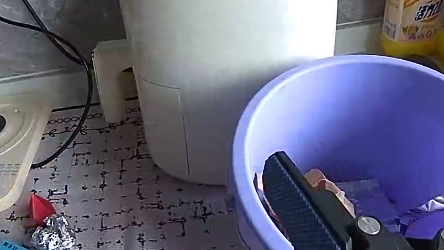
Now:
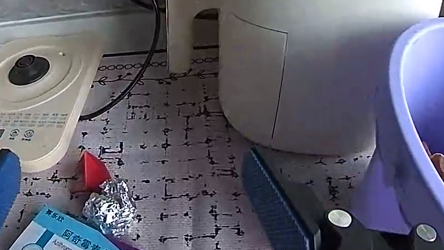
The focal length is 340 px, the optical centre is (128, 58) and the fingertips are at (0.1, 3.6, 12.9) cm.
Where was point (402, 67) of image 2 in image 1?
[256, 115]
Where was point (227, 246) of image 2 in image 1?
out of view
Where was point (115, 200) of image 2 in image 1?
[55, 231]
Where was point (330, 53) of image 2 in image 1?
[226, 101]
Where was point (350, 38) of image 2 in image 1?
[240, 87]
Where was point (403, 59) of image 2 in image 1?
[260, 107]
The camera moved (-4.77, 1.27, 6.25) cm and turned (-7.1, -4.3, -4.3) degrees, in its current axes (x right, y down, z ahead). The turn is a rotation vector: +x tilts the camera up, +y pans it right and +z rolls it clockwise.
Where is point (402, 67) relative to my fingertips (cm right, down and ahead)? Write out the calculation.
Match in image 1: (256, 115)
Lens distortion: too large to triangulate
Estimated depth ≈ 13.0 cm
Right of the camera ≈ 13.8 cm
Down from the camera ≈ 0.4 cm
Offset = (right, down, depth) − fingertips = (13.8, 0.4, 13.0) − (0.1, 3.6, 12.9) = (13.7, -3.2, 0.1) cm
Is that point where the fingertips would close? no
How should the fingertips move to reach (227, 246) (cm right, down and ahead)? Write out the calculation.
Match in image 1: out of view, so can't triangulate
Estimated depth ≈ 23.2 cm
Right of the camera ≈ 7.8 cm
Down from the camera ≈ 14.9 cm
Offset = (right, down, depth) − fingertips = (7.8, 14.9, 23.2) − (0.1, 3.6, 12.9) = (7.7, 11.3, 10.3) cm
Is that point where the fingertips would close? no
